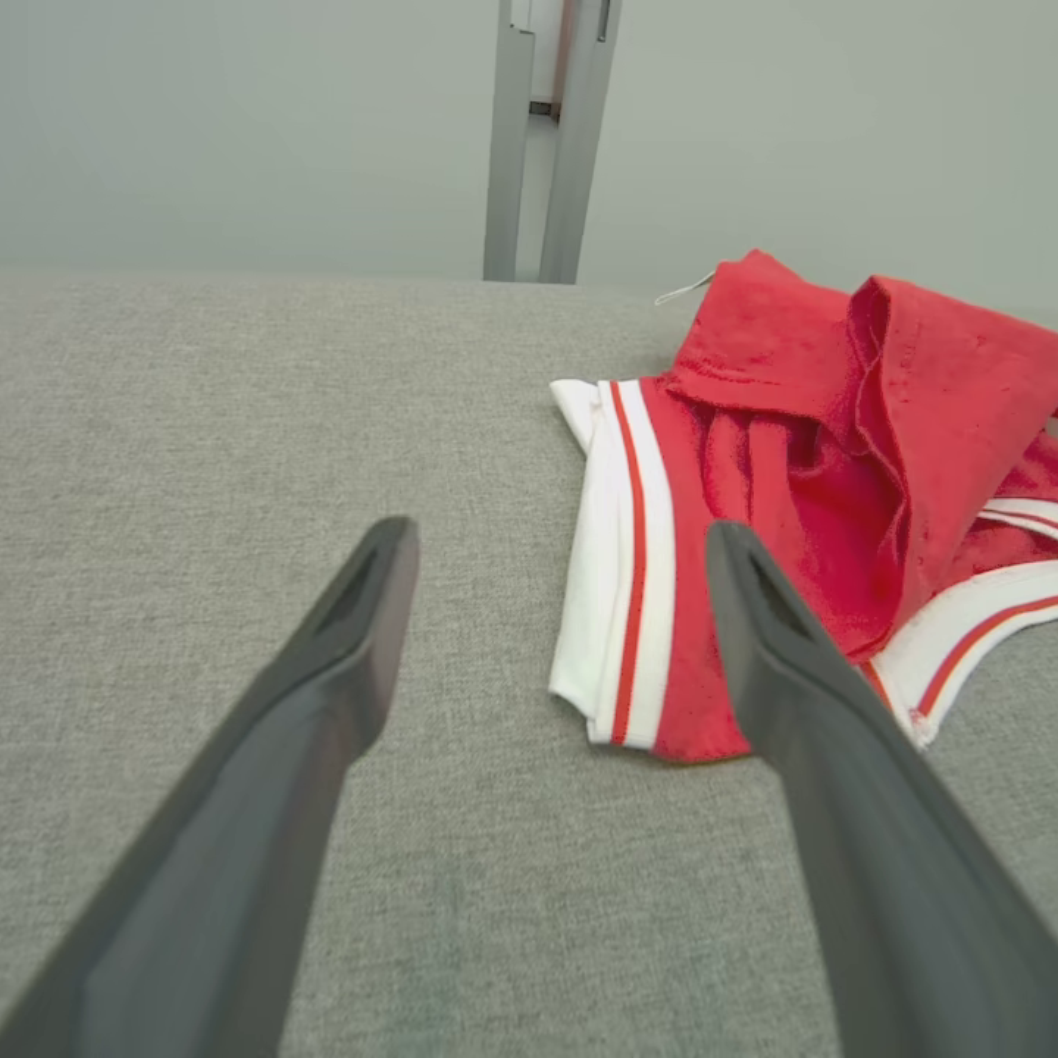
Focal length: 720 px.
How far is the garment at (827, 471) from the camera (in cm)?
25.2
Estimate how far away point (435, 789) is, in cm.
16.6
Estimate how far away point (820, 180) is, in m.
0.73
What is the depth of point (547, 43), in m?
0.61
